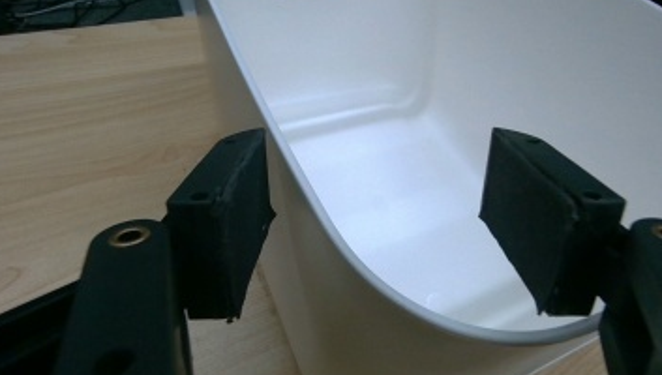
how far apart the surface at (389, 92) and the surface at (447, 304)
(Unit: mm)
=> 176 millimeters
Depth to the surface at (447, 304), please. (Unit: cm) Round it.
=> 23 centimeters
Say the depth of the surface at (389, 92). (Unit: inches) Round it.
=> 13 inches
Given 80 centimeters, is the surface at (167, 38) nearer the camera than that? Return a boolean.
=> True
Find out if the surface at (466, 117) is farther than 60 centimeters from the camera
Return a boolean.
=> False
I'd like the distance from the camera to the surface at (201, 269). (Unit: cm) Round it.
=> 8 centimeters
